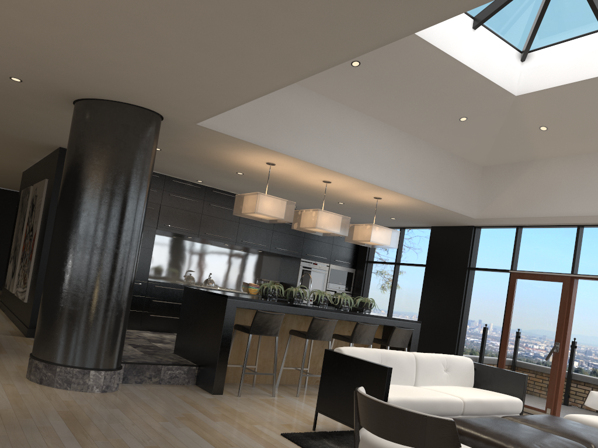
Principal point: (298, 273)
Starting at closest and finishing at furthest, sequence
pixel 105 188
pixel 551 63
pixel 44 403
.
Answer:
1. pixel 44 403
2. pixel 105 188
3. pixel 551 63

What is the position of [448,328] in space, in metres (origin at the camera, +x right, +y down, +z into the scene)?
(2.50, 0.93, 8.61)

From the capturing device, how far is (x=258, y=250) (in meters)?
9.52

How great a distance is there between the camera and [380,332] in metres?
7.67

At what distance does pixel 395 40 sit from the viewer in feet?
9.66

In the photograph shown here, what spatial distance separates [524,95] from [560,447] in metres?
4.26

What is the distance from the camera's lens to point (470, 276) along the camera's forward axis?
8518 millimetres

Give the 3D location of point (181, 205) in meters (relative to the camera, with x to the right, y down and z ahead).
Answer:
(-1.92, -1.10, 8.40)

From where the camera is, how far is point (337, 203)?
839 cm

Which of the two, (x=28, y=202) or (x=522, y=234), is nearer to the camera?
(x=522, y=234)

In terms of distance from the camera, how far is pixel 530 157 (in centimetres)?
723

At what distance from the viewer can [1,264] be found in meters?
14.1

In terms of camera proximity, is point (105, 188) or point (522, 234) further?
point (522, 234)

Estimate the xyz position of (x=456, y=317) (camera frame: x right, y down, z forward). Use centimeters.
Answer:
(260, 73, 853)

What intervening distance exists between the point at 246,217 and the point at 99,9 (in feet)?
11.7

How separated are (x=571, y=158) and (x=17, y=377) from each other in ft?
23.1

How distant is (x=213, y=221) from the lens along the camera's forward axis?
874cm

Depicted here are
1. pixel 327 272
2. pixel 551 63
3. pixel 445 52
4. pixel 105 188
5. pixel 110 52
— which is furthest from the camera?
pixel 327 272

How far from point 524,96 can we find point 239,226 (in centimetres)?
490

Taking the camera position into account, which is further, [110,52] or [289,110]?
[289,110]

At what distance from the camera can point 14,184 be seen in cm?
1271

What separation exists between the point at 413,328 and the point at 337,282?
11.0ft

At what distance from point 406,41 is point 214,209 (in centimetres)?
451
